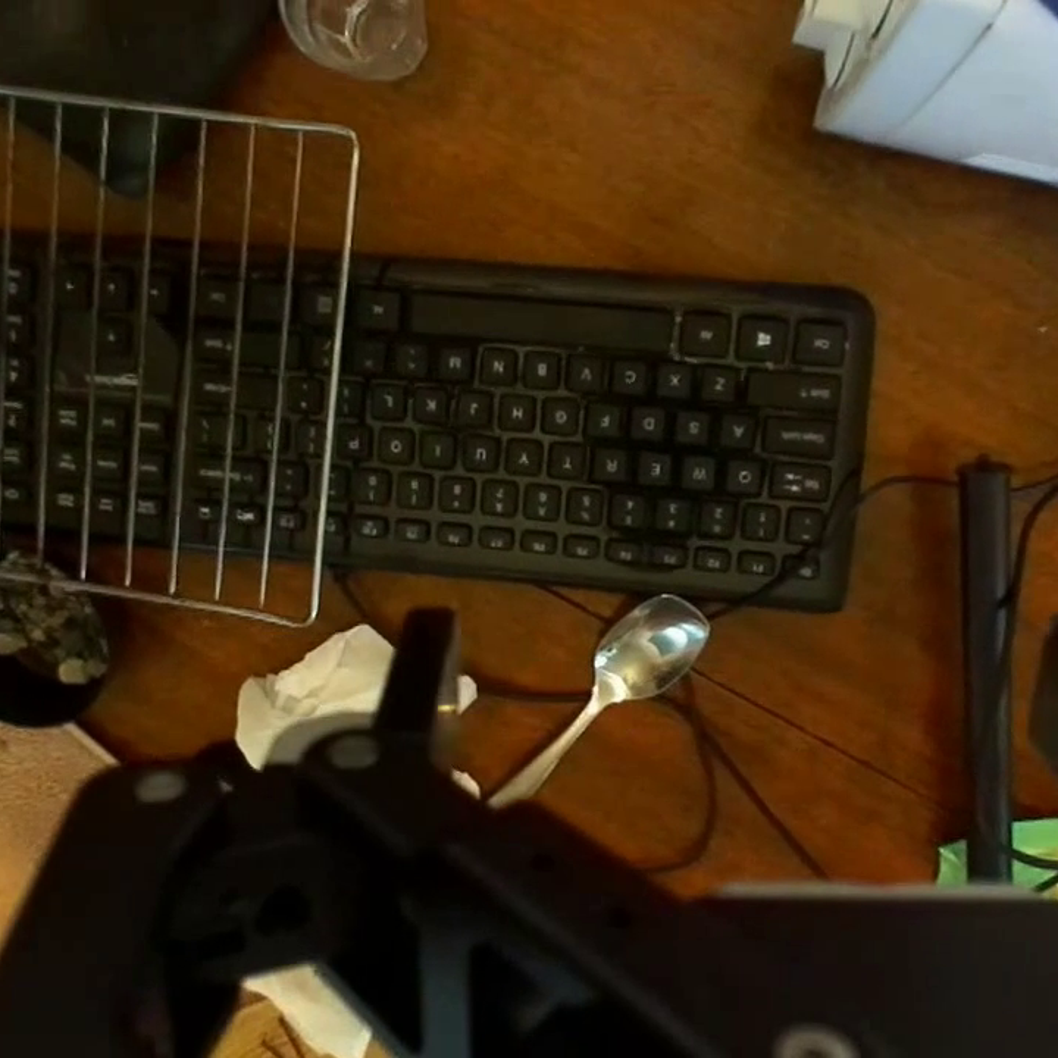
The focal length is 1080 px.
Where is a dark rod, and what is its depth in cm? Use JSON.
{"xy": [979, 475], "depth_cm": 41.3}
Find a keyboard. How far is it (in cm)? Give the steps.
Pixel: (600, 423)
Opposite edges: (348, 566), (376, 258)
Size in pixels = √((376 − 348)² + (566 − 258)²) = 309 px
Actual size ≈ 13.7 cm
Distance from the camera = focal length × actual size ÷ size in pixels = 1080 × 13.7 ÷ 309 = 47.9 cm
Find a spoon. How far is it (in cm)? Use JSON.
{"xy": [653, 644], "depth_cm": 45.9}
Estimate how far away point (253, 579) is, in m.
0.506
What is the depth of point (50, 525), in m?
0.505
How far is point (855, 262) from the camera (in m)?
0.451
